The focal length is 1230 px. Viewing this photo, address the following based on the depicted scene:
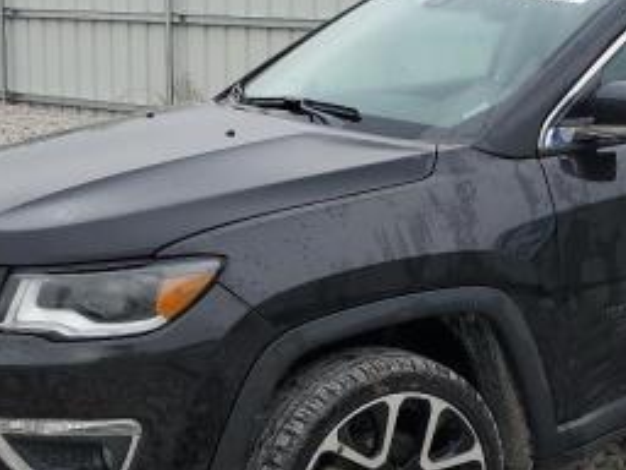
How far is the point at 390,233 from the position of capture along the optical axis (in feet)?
9.77

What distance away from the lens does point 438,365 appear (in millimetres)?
3086

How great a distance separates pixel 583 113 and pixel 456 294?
0.64m

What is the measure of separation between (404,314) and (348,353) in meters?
0.17

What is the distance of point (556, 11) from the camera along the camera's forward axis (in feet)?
11.7

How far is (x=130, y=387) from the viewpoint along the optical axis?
276 centimetres

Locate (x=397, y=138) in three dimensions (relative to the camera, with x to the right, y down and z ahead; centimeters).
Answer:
(23, -26, 334)

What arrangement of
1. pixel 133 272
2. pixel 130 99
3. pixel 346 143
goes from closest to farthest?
pixel 133 272 → pixel 346 143 → pixel 130 99

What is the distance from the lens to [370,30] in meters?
4.18

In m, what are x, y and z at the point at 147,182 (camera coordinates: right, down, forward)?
(-0.39, -0.12, 3.05)

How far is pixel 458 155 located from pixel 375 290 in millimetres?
450

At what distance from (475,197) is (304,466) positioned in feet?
2.62

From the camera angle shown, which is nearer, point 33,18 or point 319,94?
point 319,94

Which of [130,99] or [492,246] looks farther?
[130,99]

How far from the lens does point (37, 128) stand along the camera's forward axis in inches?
597

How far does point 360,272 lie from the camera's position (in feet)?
9.62

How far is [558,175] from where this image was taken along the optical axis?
322cm

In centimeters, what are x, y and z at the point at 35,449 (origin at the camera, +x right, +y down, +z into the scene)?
(-62, 49, 285)

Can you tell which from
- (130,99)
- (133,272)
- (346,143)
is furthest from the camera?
(130,99)

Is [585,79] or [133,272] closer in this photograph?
[133,272]

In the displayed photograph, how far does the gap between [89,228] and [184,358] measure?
0.36 m

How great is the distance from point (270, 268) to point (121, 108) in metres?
13.5

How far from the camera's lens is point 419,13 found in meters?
4.07
